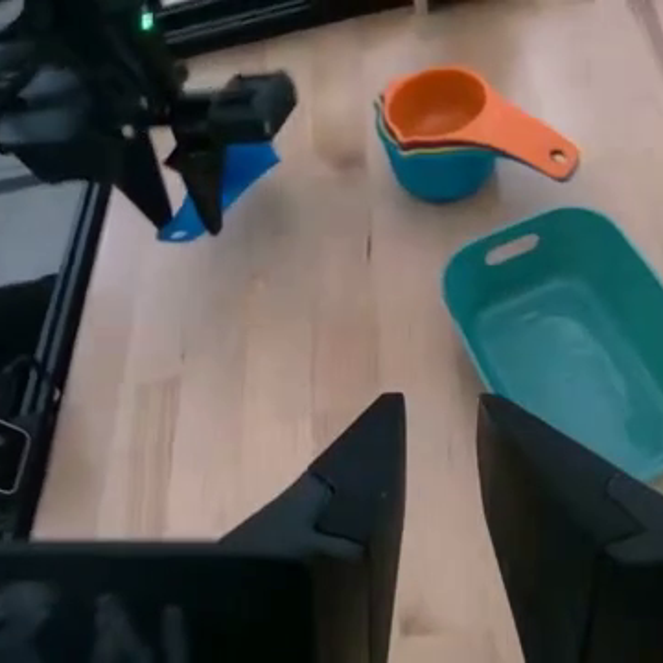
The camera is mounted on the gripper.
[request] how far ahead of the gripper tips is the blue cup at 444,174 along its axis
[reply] 33.1 cm or so.
